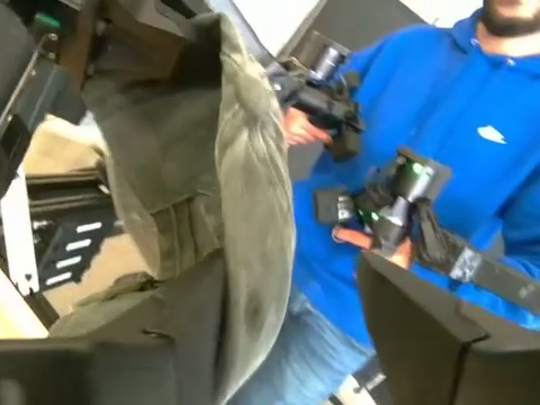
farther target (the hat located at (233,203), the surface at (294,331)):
The surface at (294,331)
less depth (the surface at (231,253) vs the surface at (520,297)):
The surface at (231,253)
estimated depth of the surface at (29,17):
13 centimetres
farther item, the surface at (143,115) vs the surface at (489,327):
The surface at (143,115)
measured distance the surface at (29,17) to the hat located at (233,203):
11 centimetres
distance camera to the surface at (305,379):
82 centimetres
